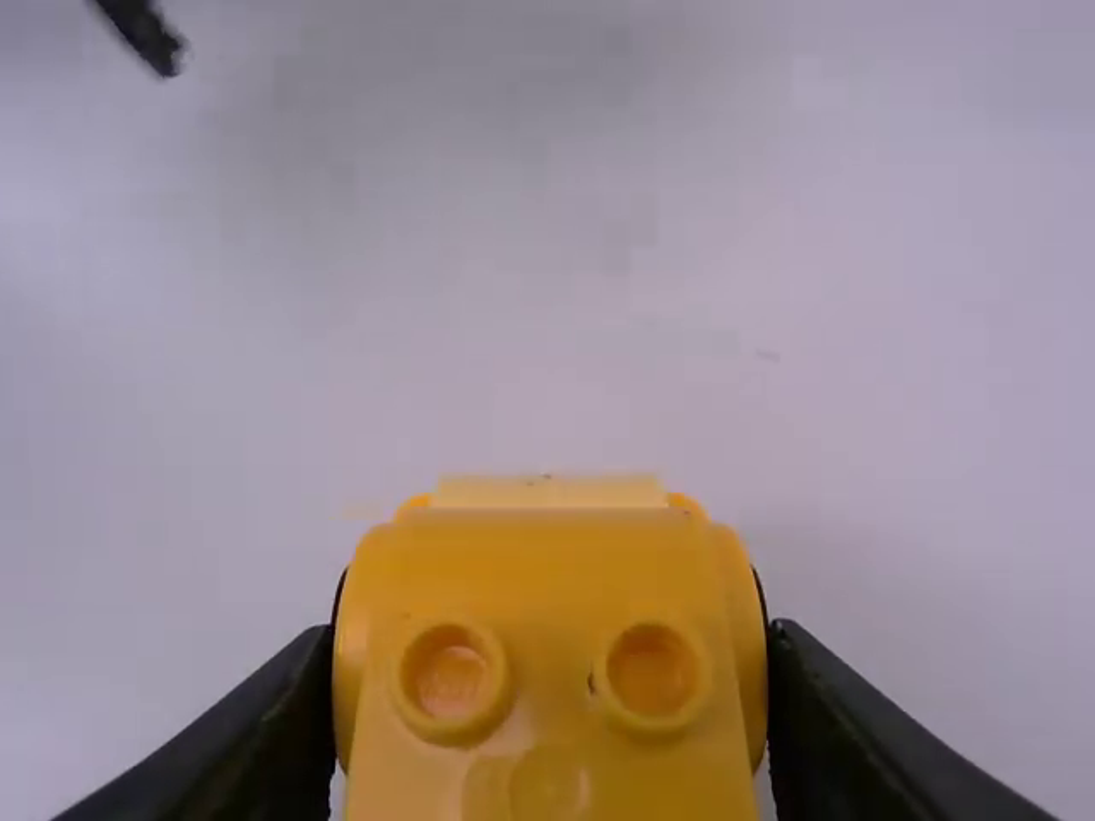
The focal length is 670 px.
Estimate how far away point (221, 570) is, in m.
0.145
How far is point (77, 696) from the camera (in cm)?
13.5
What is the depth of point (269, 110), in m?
0.211
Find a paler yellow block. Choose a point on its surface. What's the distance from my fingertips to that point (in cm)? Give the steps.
Where the fingertips would meet: at (554, 664), depth ≈ 9.5 cm
Paler yellow block: at (550, 640), depth ≈ 6.4 cm
Ahead = object depth - fingertip depth = 6.4 - 9.5 = -3.1 cm
Right of the fingertips ≈ -0.1 cm
Down from the fingertips ≈ -1.4 cm
Total distance = √(ahead² + right² + down²) = √((-3.1)² + (-0.1)² + (-1.4)²) = 3.4 cm
